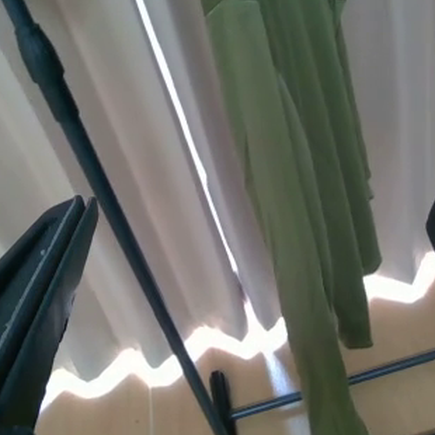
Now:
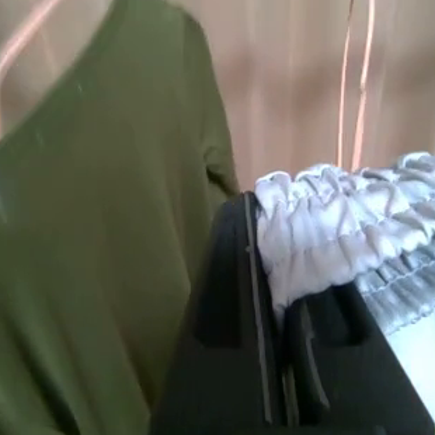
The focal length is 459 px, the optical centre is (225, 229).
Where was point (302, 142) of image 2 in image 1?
out of view
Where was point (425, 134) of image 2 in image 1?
out of view
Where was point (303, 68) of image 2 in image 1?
out of view
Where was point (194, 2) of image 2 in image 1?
out of view
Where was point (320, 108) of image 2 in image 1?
out of view
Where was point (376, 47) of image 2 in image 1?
out of view
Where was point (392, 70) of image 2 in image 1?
out of view
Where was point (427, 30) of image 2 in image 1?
out of view
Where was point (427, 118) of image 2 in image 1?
out of view
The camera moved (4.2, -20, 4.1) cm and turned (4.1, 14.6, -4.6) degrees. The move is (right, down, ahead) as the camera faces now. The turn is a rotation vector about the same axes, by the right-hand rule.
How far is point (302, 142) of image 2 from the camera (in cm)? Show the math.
In image 1: out of view, so can't triangulate
Estimated depth ≈ 75.2 cm
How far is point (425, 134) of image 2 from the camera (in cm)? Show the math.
In image 1: out of view, so can't triangulate
Estimated depth ≈ 79.2 cm
